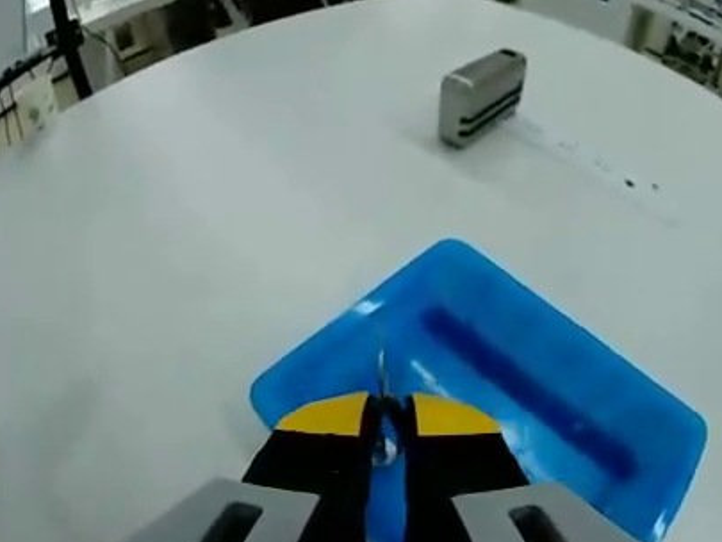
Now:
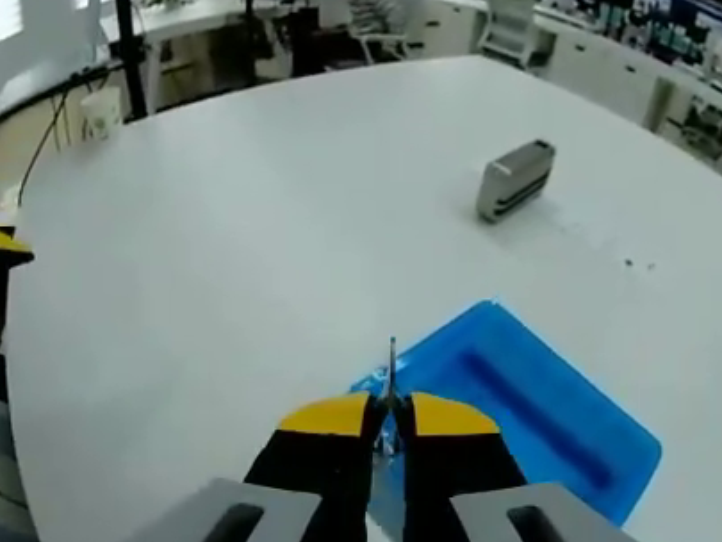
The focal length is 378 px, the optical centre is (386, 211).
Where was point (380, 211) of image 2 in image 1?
[323, 149]
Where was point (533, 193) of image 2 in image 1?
[505, 110]
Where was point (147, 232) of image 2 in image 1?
[74, 214]
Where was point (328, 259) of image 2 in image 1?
[260, 211]
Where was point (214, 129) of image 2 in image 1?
[150, 94]
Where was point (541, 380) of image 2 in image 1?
[532, 341]
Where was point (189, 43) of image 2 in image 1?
[147, 26]
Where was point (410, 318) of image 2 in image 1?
[359, 271]
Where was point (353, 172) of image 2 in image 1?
[294, 112]
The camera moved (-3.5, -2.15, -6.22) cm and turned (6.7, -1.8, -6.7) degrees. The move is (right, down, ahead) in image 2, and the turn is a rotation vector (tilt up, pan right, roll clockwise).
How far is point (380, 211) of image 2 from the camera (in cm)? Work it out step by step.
In image 1: (323, 149)
Lens distortion: small
With the camera's turn undone = (323, 149) rotated by (-6.7, 1.8, 6.7) degrees = (341, 188)
Parallax in x = 341 - 380 = -39 px
Pixels from centre = 341 - 386 = -45 px
Depth = (focal length * move right - pixels from centre * move ahead) / parallax = (378 * (-3.5) - (-45) * (-6.22)) / (-39) = (-1323 - 279.9) / (-39) = -1602.9 / (-39) = 41.1 cm
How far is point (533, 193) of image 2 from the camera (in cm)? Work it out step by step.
In image 1: (505, 110)
Lens distortion: too large to triangulate
Depth: about 42.3 cm
